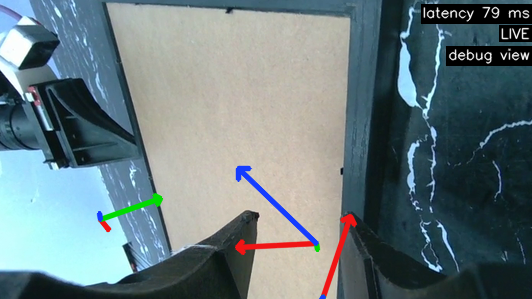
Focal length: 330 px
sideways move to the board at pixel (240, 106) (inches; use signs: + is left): 1.6
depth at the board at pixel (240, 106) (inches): 9.0
